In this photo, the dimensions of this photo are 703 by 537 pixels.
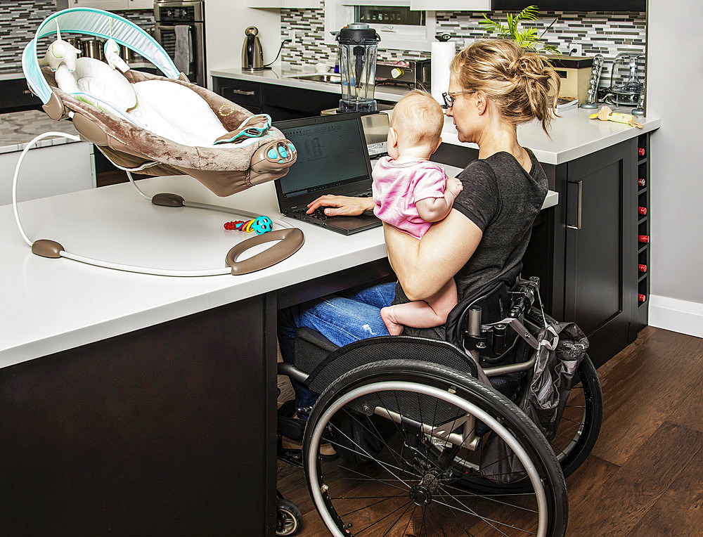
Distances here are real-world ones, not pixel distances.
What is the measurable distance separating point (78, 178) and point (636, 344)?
7.81 ft

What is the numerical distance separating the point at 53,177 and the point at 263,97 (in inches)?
70.7

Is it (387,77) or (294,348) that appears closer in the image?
(294,348)

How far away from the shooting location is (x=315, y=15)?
4.69 metres

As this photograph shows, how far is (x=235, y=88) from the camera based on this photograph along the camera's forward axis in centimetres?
463

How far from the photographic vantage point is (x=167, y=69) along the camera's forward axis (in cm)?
191

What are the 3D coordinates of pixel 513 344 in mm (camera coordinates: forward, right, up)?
(1598, 359, -167)

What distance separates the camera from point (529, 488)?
1.95 metres

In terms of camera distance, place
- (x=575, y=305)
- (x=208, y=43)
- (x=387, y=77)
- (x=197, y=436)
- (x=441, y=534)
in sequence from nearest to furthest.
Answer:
(x=197, y=436) → (x=441, y=534) → (x=575, y=305) → (x=387, y=77) → (x=208, y=43)

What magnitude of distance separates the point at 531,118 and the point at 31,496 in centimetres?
129

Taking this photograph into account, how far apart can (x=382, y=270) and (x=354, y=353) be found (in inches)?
12.3

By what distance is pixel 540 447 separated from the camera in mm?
1351

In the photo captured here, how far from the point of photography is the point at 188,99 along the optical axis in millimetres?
1857

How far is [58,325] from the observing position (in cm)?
125

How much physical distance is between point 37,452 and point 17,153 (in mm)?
1844

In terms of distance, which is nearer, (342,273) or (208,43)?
(342,273)

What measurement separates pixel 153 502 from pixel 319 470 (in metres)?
0.36

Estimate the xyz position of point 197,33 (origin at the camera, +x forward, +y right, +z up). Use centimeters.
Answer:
(486, -103, 158)

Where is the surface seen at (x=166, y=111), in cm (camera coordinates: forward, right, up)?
(183, -47, 40)

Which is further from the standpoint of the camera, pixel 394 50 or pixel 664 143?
pixel 394 50

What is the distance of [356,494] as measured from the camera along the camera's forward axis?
202 cm

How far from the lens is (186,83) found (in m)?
1.92

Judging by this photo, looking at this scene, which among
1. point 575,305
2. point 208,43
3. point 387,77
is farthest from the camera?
point 208,43
